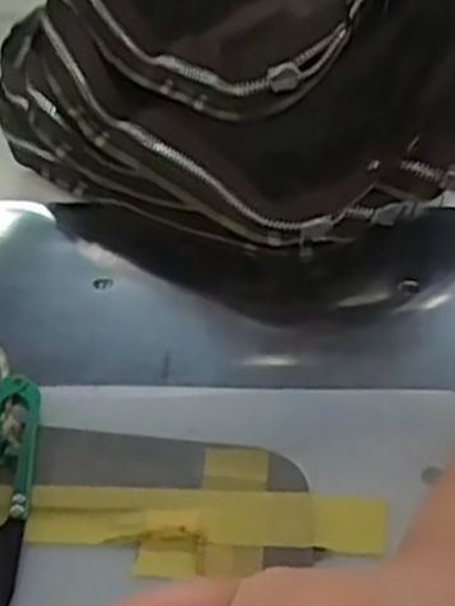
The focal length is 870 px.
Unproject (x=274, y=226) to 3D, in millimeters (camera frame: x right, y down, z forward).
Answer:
(22, -35, 407)

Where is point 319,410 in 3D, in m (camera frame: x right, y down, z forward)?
(0.038, 0.044, 0.354)

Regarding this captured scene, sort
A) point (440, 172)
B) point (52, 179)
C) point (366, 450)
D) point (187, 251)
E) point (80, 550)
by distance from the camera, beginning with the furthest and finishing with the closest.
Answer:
point (52, 179)
point (187, 251)
point (440, 172)
point (366, 450)
point (80, 550)

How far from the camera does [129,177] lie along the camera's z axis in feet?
1.533

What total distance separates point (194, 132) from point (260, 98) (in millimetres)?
42

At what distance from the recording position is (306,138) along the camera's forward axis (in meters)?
0.410

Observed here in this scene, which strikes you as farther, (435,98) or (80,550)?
(435,98)

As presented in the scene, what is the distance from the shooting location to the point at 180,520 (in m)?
0.311

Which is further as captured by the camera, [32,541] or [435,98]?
[435,98]

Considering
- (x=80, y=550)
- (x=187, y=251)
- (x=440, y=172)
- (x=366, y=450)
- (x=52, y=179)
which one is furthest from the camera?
(x=52, y=179)

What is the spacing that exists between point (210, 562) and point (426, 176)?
0.701 ft

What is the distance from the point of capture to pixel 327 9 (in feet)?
1.370

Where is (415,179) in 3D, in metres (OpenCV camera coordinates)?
(0.089, -0.058, 0.414)

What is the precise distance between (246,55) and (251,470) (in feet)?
0.633

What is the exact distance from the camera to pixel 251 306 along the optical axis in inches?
17.45

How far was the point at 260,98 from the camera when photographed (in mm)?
403

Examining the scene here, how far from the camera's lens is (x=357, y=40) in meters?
0.412

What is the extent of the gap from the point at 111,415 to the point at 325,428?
88 mm

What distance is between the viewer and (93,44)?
1.617 feet

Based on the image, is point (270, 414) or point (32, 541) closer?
point (32, 541)

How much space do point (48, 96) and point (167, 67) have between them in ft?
0.249

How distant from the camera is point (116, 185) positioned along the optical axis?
0.477m
